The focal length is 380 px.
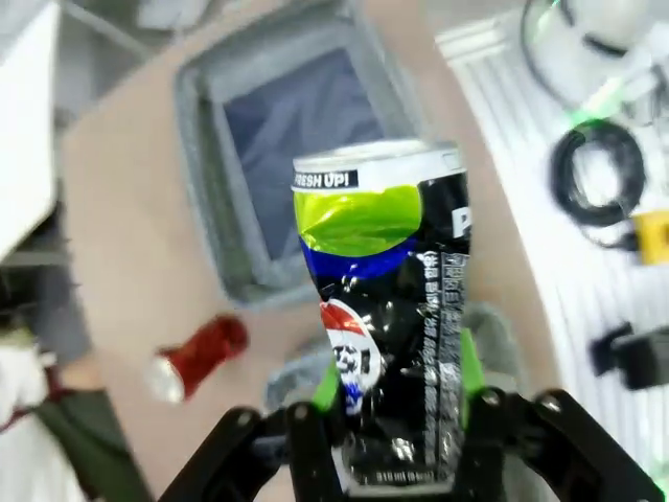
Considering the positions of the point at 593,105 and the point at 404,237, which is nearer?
the point at 404,237

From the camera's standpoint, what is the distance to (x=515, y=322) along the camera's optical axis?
0.353m

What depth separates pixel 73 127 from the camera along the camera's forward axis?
0.519 m

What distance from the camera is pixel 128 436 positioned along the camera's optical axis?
0.478 meters

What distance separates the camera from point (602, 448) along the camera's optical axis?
69 mm

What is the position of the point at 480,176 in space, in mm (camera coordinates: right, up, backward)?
(149, 82, -361)

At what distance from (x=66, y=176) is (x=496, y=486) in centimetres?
69.0

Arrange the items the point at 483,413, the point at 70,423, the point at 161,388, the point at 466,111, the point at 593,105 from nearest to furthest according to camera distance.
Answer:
the point at 483,413 → the point at 161,388 → the point at 466,111 → the point at 593,105 → the point at 70,423

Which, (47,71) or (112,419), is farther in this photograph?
(47,71)

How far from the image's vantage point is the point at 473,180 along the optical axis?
36.4 centimetres

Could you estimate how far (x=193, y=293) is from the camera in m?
0.444

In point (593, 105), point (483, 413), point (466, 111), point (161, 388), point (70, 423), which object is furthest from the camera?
point (70, 423)

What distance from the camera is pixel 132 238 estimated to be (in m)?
0.471

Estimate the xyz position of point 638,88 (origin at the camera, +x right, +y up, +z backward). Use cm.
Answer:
(45.0, 24.9, -38.9)

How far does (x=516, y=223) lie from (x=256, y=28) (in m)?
0.344

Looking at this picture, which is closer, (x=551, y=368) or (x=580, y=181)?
(x=551, y=368)

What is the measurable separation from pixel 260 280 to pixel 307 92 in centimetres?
21.4

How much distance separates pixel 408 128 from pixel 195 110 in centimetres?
23.3

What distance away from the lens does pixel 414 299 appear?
0.101 metres

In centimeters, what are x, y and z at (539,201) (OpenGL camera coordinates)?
(28.7, 7.7, -47.3)

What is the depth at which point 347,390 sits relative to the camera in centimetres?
11.4

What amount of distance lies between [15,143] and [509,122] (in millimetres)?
964

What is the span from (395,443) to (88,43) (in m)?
2.115
